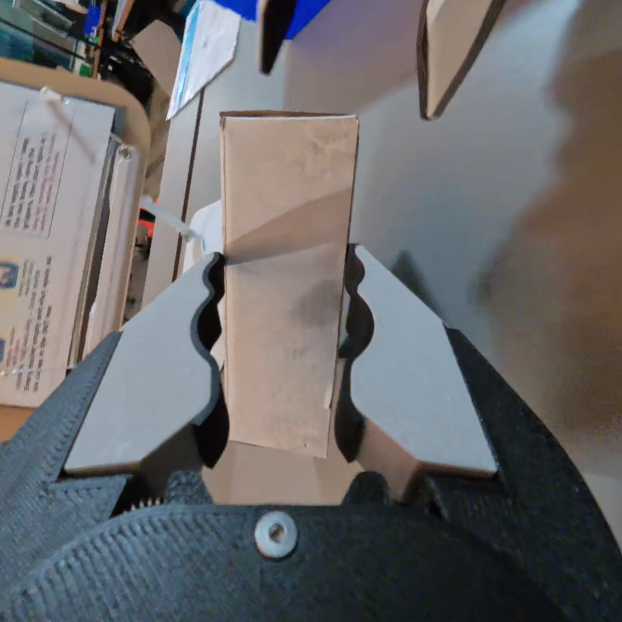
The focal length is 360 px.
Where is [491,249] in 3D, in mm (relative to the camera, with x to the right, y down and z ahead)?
(96, -35, 200)

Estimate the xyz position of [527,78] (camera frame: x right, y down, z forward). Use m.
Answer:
(0.115, -0.126, 0.195)

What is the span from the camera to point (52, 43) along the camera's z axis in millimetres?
4061

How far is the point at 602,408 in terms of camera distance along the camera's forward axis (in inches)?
6.34

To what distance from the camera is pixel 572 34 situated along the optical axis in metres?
0.181

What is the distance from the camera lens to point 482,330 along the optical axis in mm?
199

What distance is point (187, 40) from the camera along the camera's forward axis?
0.680 metres

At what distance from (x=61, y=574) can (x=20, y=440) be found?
30 mm

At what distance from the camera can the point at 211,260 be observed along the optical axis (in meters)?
0.121

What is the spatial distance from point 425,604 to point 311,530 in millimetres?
16

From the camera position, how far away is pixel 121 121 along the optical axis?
1.051ft

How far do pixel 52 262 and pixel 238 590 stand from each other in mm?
342

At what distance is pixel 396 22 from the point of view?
268mm

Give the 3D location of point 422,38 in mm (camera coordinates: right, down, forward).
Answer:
(31, -79, 101)

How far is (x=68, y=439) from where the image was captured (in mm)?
64
